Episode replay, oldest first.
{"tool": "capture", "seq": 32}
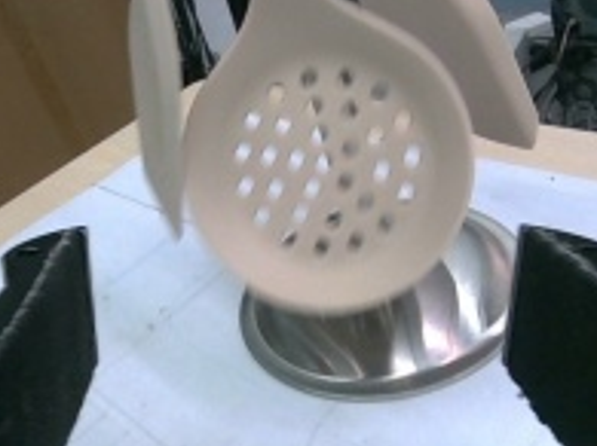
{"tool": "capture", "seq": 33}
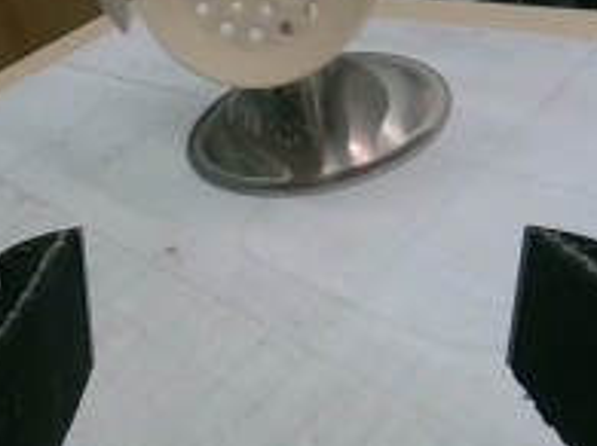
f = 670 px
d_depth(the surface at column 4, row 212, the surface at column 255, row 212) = 0.05 m
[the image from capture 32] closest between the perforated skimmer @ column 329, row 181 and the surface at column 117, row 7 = The perforated skimmer @ column 329, row 181
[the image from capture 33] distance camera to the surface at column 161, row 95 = 0.45 m
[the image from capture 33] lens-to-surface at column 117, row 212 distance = 0.35 m
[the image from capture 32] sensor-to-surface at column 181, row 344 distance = 0.35 m
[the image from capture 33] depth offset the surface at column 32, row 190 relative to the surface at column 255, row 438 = 0.17 m
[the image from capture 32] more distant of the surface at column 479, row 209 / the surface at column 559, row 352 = The surface at column 479, row 209
